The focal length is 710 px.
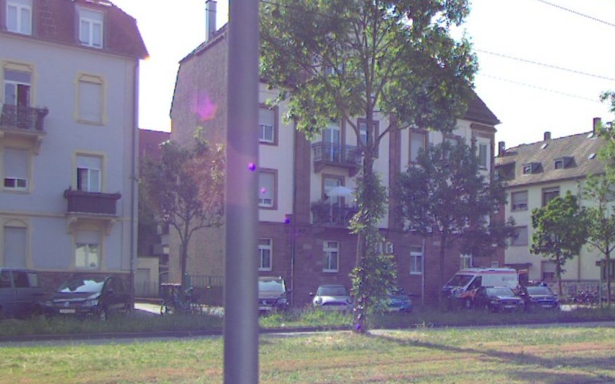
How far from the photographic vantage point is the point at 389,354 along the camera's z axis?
11.8 metres

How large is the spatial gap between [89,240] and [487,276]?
23.2 m

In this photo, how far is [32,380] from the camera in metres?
8.72

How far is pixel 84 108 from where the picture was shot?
115 ft

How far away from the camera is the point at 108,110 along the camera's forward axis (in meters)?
35.3

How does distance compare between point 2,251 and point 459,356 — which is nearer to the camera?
point 459,356

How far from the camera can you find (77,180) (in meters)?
34.8

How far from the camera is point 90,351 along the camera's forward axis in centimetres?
1193

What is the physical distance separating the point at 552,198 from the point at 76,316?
1695 inches

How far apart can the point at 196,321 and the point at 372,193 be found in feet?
29.6

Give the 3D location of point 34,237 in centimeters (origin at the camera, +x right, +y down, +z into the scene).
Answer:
(-1251, 207, 3286)

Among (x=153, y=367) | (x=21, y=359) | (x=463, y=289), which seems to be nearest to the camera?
(x=153, y=367)

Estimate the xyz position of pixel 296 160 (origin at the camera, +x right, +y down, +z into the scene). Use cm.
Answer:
(-60, -165, 4017)

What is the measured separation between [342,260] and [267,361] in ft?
101

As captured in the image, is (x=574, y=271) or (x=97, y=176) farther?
(x=574, y=271)

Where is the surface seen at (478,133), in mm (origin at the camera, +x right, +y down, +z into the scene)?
(11443, -3746, 48111)

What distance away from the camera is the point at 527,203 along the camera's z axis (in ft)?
211

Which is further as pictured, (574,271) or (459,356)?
(574,271)

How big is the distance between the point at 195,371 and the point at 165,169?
1703 cm

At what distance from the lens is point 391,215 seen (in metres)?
34.9

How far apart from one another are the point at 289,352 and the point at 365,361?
6.04ft

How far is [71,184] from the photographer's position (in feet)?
112

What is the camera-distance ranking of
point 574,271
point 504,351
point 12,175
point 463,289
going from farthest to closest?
point 574,271 > point 463,289 > point 12,175 > point 504,351
